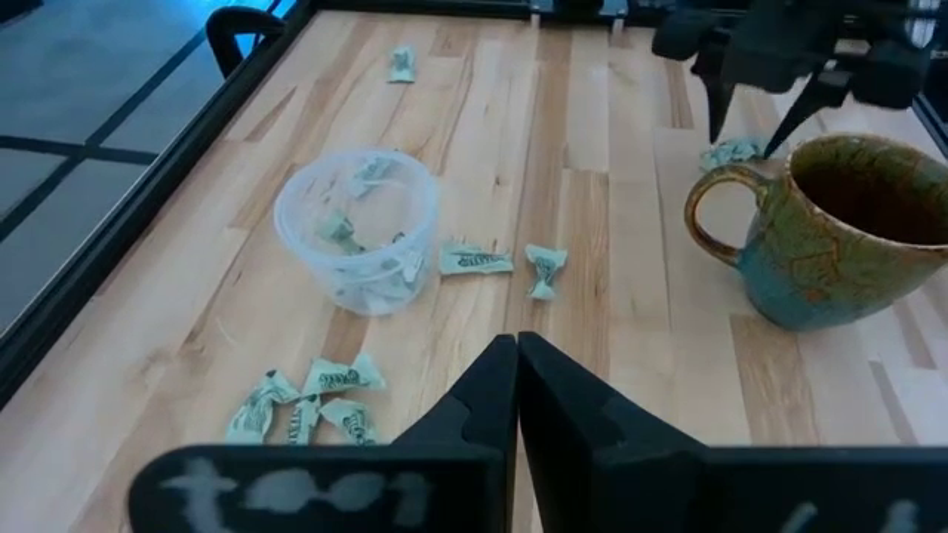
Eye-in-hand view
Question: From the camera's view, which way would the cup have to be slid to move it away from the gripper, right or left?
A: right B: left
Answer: B

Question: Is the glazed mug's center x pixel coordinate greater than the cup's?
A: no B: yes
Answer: B

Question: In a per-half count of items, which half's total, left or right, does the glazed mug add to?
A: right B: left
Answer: A

